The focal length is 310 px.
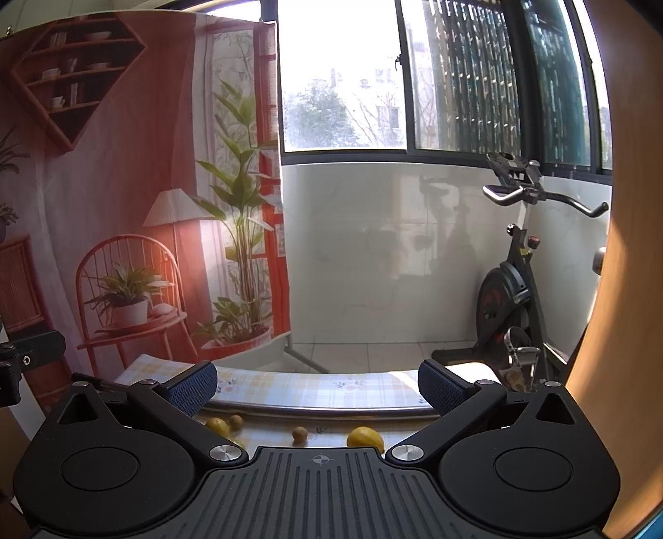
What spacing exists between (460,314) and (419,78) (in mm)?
1341

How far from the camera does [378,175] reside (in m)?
1.398

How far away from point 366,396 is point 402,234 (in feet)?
3.487

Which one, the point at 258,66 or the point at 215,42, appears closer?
the point at 215,42

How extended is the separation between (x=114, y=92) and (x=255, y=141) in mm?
611

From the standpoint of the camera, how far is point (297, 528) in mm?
39

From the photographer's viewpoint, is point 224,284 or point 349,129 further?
point 349,129

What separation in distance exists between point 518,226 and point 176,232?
4.328 ft

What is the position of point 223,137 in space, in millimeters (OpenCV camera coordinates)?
(-357, -591, 1050)

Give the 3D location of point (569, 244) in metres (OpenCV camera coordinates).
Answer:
(1.068, -0.201, 0.976)

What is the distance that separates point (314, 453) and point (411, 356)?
162.5cm

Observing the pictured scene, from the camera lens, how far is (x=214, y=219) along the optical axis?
1124mm

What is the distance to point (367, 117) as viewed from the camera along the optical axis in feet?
4.703

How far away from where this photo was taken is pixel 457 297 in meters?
1.566

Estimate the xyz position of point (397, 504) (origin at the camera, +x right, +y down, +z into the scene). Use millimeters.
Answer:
(14, 37, 43)

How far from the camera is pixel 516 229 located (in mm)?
1052

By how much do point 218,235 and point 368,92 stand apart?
1.085 meters

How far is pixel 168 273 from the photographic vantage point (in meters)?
1.053

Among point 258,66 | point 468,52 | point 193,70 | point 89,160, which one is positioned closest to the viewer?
point 89,160

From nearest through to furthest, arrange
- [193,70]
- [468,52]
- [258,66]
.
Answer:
[193,70] → [258,66] → [468,52]

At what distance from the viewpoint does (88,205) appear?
0.796 meters

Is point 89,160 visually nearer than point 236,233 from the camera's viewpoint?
Yes

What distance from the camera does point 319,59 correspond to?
1336mm
